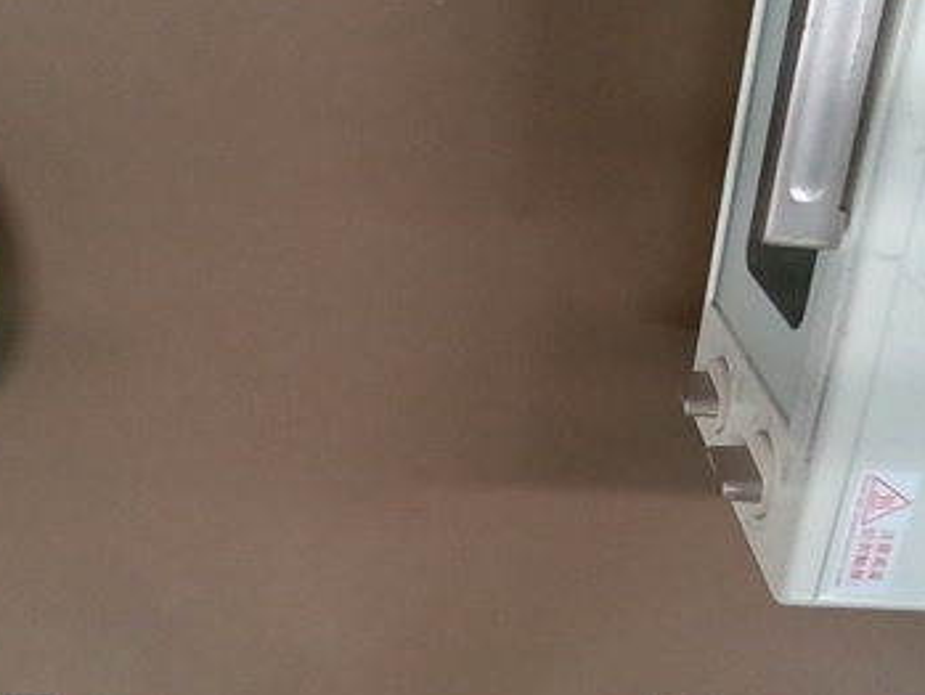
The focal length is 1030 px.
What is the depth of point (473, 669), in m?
0.672
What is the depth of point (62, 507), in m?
0.616
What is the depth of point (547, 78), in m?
0.513
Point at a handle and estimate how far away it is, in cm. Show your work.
Position in the image: (852, 38)
Opposite edges: (804, 22), (874, 38)
Span in pixels = √((874 − 804)² + (38 − 22)²) = 72 px
Physical span ≈ 2.3 cm
Distance = focal length × physical span ÷ span in pixels = 1030 × 2.3 ÷ 72 = 32.9 cm
